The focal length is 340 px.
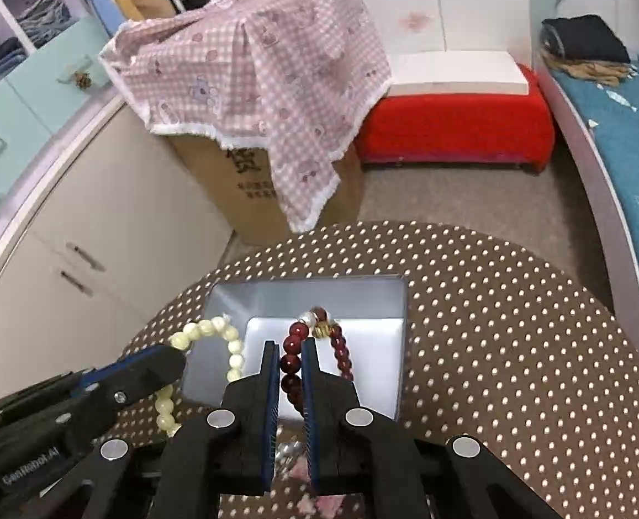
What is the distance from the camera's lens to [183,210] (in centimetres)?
106.7

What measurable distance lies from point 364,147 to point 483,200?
505 mm

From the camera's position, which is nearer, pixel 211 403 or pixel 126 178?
pixel 211 403

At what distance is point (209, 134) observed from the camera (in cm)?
82.5

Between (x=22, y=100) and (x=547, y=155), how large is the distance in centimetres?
171.9

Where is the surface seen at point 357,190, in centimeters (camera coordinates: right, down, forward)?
(14.6, -26.5, 128.6)

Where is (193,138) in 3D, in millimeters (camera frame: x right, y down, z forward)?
(-372, -368, 935)

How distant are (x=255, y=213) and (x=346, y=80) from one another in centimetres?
55.9

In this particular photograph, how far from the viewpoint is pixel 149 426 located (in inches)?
10.52

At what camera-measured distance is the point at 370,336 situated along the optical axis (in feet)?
0.86

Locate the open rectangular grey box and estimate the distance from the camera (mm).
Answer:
(383, 301), 241 mm

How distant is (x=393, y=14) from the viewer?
109.2cm

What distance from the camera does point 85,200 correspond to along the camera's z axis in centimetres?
71.7

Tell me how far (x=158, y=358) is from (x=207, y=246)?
1117mm

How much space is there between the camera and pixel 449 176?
127.6 centimetres

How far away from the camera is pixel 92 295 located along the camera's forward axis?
744mm

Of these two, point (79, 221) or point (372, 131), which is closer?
point (79, 221)

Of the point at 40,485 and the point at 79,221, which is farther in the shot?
the point at 79,221

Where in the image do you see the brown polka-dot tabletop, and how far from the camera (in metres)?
(513, 345), 0.226 metres

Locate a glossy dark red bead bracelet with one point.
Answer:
[293, 345]
